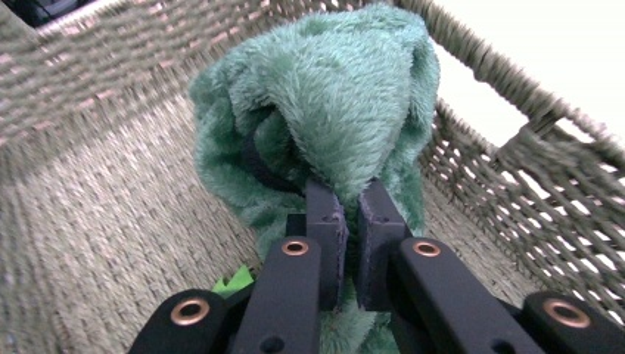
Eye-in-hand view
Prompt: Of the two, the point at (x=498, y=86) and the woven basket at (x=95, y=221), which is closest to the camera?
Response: The point at (x=498, y=86) is in front.

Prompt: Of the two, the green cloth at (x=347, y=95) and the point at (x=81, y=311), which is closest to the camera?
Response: The green cloth at (x=347, y=95) is in front.

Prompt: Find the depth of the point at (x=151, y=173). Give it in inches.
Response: The point at (x=151, y=173) sits about 9.5 in away.

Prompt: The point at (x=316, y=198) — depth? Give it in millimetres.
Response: About 90 mm from the camera.

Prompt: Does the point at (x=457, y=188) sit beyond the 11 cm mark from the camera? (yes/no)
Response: Yes.

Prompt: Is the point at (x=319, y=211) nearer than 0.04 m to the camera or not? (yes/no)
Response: No.

